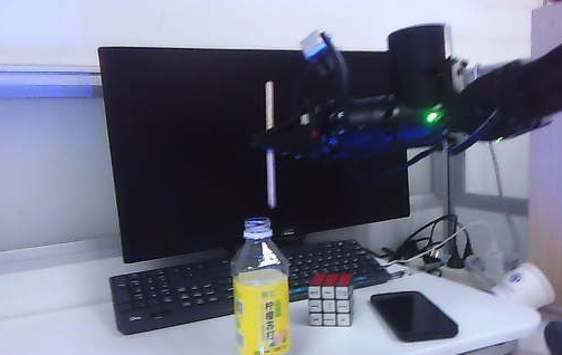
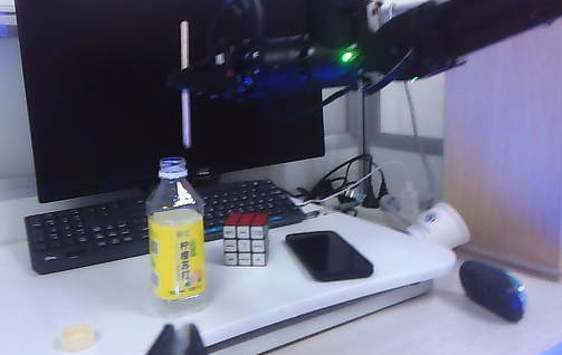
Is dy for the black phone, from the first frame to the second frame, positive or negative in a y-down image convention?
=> negative
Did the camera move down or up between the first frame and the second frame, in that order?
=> down
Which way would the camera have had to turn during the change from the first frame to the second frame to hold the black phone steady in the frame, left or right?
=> left
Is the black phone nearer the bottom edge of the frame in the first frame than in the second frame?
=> yes
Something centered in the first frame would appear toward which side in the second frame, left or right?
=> left
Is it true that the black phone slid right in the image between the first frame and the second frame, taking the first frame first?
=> no
